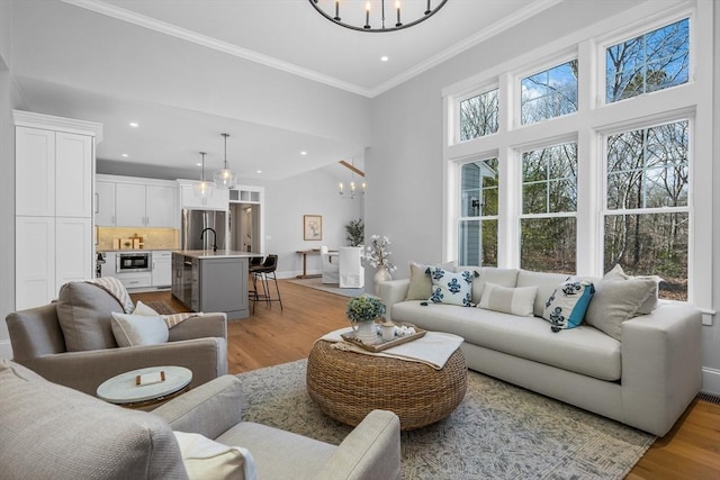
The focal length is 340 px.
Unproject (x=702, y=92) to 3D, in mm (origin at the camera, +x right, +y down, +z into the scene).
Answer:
(2661, -1145, 2660)

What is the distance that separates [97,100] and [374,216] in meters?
3.95

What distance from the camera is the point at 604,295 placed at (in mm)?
2566

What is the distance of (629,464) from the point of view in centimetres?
181

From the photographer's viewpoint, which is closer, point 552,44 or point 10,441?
point 10,441

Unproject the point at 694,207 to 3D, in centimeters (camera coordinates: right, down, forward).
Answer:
(266, -26, 272)

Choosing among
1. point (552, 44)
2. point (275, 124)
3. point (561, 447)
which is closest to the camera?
point (561, 447)

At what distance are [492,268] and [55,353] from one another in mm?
3735

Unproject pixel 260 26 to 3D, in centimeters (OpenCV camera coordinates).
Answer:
(-114, -244, 391)

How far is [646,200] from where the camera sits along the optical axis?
307 cm

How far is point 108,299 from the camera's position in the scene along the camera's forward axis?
2.06m

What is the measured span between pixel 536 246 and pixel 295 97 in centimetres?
377

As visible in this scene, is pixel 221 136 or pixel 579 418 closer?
pixel 579 418

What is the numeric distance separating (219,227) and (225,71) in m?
5.08

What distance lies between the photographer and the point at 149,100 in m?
3.86

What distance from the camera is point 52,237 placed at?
364cm

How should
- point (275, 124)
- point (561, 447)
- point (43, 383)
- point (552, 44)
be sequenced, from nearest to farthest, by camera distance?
point (43, 383)
point (561, 447)
point (552, 44)
point (275, 124)

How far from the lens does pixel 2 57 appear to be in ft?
9.84

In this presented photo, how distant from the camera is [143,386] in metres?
1.52

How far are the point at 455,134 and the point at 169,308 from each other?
5.27 metres

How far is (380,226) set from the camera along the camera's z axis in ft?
18.7

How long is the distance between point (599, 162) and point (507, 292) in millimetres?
1565

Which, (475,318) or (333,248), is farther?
(333,248)
